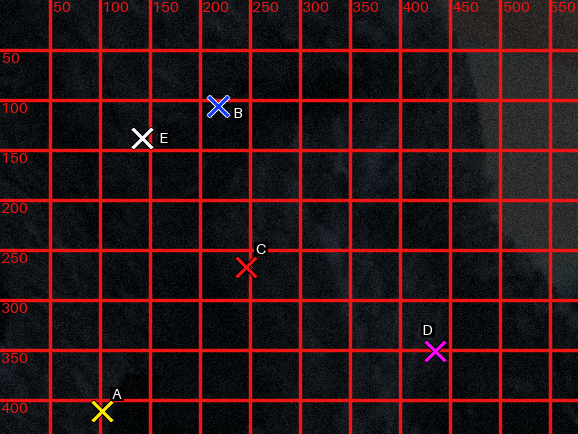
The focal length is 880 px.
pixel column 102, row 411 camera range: 99 millimeters.
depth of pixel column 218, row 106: 86 millimeters.
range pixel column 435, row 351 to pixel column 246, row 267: 19 millimeters.
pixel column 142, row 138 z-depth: 89 millimeters.
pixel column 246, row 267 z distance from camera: 84 millimeters.
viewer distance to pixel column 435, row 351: 80 millimeters.
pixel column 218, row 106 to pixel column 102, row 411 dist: 38 millimeters.
